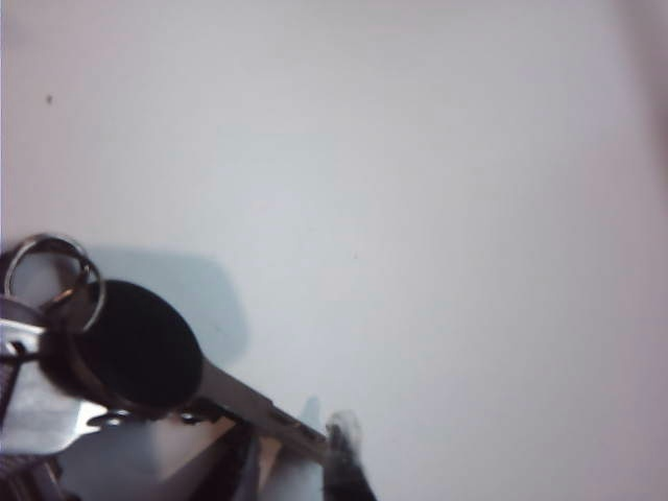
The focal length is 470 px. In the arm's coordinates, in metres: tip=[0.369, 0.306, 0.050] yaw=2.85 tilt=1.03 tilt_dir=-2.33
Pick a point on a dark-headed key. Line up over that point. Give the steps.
Dark-headed key: pixel (134, 347)
Going straight down, the gripper lands at: (268, 430)
Gap right in the picture ≈ -0.032 m
Gap up in the picture ≈ 0.015 m
Picture right, in the arm's axes = (cos(yaw), sin(yaw)) = (cos(2.85), sin(2.85)) = (-0.958, 0.287)
Picture up, in the arm's axes = (-sin(yaw), cos(yaw)) = (-0.287, -0.958)
Move = gap right × picture right + gap up × picture up = -0.032 × (-0.958, 0.287) + 0.015 × (-0.287, -0.958) = (0.026, -0.024) m
Goal = tip + move = (0.369, 0.306) + (0.026, -0.024) = (0.395, 0.282) m
Length of the move = √(0.026² + (-0.024)²) = 0.035 m
Lined up before the move (within 0.02 m)? 0.035 ≥ 0.02, so no
